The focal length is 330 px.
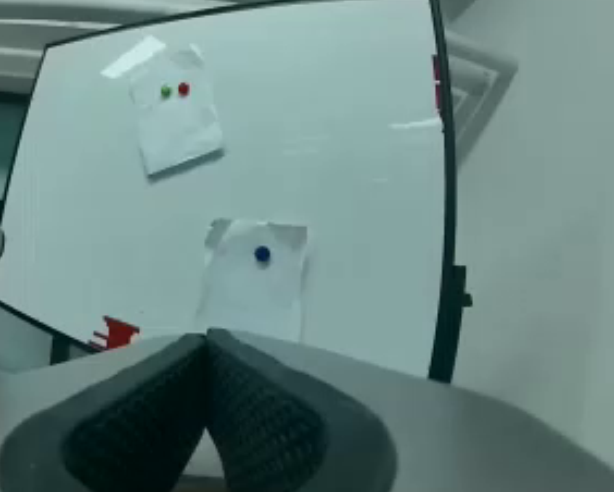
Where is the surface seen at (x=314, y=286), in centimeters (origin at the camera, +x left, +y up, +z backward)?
(-1.4, -7.2, -60.8)

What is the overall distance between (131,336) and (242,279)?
284 millimetres

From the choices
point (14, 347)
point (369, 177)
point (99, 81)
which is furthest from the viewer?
point (14, 347)

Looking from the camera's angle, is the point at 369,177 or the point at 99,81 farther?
the point at 99,81

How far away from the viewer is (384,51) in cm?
60.4

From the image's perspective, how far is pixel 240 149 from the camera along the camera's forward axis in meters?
0.64

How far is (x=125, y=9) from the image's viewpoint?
947 millimetres

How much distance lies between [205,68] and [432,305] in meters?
0.67

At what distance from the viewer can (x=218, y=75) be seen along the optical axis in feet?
2.12

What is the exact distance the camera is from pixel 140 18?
1000 mm

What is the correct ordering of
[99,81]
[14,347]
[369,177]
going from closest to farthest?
[369,177] → [99,81] → [14,347]

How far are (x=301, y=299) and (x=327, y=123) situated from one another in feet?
1.09

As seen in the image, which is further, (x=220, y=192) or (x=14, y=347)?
(x=14, y=347)

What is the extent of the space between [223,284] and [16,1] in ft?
4.99

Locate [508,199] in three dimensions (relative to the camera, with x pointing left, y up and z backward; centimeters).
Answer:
(-88.0, 16.6, -140.1)

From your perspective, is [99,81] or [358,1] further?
[99,81]

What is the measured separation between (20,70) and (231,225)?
1.65 meters

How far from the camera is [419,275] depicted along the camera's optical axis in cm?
58.8

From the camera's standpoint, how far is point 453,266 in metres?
0.57

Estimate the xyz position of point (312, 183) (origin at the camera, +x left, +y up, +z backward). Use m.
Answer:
(-0.012, 0.114, -0.615)

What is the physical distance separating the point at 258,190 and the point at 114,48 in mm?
610

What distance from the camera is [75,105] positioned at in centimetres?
69.8

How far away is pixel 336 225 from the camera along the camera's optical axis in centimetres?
60.7
